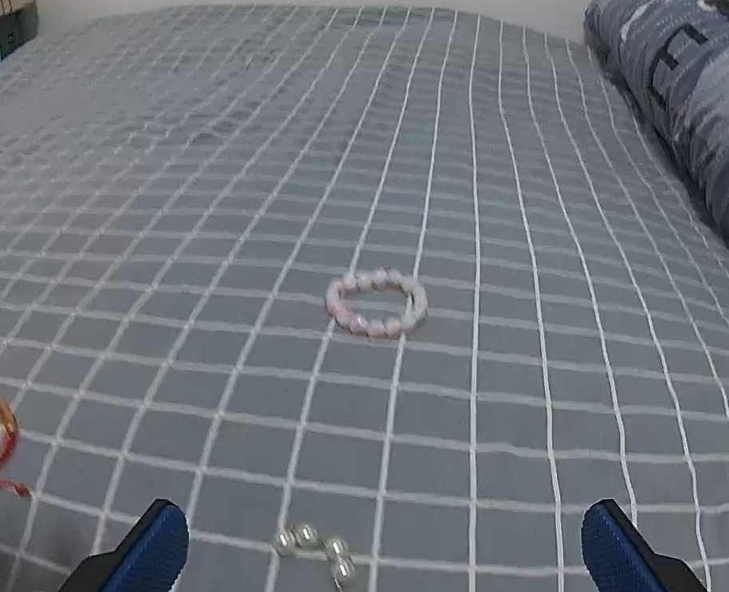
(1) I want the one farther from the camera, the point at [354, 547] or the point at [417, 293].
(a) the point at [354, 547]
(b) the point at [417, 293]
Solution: b
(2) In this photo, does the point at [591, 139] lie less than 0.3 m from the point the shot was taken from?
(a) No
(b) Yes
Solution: a
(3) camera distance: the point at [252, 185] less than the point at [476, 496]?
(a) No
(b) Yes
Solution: a
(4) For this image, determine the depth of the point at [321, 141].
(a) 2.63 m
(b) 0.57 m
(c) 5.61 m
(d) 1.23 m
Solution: b
